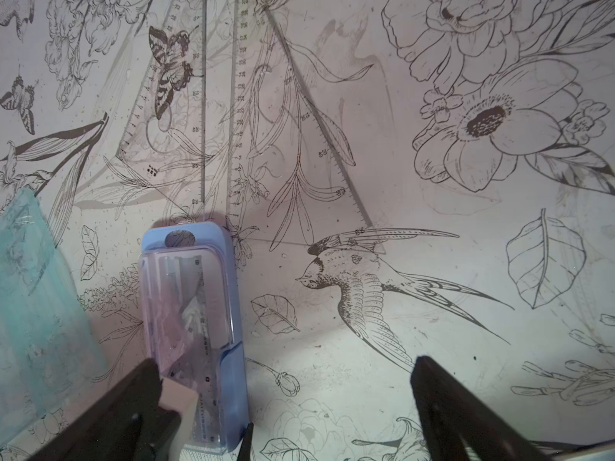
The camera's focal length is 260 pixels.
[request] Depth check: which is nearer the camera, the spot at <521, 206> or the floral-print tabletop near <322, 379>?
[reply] Going with the spot at <521, 206>.
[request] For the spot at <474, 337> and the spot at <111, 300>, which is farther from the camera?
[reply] I'd go with the spot at <111, 300>.
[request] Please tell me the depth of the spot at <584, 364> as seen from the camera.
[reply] Depth: 181 mm.
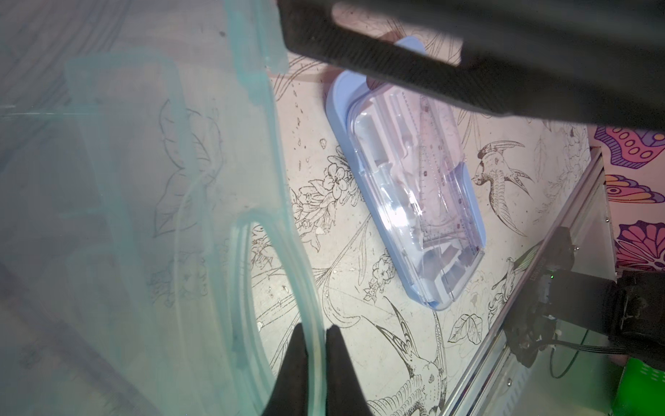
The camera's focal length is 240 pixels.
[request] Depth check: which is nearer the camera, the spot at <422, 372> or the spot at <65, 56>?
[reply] Going with the spot at <65, 56>.
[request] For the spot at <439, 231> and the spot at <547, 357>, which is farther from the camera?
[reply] I'd go with the spot at <547, 357>.
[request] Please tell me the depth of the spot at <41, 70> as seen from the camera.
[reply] Depth: 95 mm.
